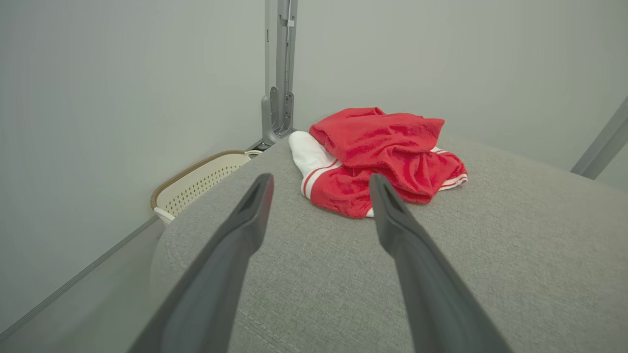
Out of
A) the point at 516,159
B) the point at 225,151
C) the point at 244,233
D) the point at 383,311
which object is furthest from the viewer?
the point at 225,151

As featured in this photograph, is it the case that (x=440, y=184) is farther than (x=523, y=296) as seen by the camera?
Yes

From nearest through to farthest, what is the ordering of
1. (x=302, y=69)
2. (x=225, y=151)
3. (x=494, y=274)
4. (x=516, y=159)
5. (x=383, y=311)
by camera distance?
(x=383, y=311) → (x=494, y=274) → (x=516, y=159) → (x=225, y=151) → (x=302, y=69)

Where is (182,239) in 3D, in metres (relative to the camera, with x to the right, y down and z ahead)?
(-0.139, 0.076, 0.248)

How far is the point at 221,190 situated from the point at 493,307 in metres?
0.305

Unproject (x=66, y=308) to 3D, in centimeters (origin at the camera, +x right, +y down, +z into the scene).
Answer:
(-49.5, 28.4, 43.8)

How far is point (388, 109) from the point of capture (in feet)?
2.731

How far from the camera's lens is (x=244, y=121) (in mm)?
812

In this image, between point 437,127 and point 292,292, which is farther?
point 437,127

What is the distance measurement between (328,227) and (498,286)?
0.539 feet

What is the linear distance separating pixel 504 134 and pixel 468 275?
67.4 centimetres

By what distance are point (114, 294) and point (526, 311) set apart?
68.4 cm

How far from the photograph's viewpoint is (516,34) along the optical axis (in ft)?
1.917

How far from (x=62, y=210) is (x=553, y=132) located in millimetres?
1161

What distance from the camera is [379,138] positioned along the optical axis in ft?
1.001

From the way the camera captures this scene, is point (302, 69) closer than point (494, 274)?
No

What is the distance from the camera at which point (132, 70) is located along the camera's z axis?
1.444 ft

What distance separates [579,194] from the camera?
32.8 centimetres

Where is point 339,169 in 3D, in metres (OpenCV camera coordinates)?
(0.032, 0.002, 0.304)

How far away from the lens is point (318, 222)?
0.258 m

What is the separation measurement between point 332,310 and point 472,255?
150 mm

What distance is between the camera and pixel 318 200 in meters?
0.267

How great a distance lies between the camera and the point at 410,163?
293 millimetres
